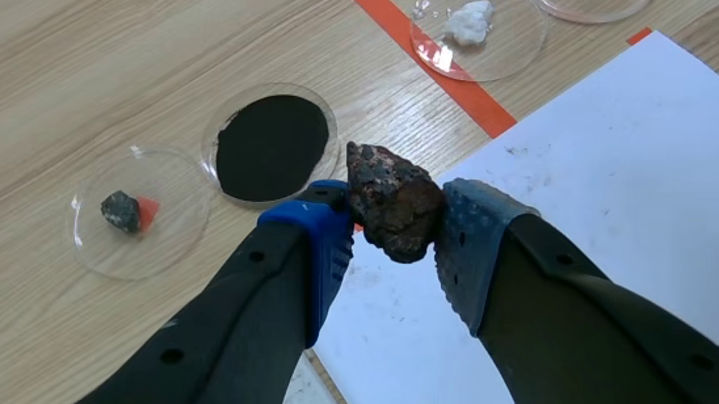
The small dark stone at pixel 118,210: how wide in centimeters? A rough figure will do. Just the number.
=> 2
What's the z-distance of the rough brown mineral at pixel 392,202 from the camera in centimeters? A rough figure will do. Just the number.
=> 14
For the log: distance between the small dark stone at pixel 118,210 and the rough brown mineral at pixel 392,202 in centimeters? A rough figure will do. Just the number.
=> 22
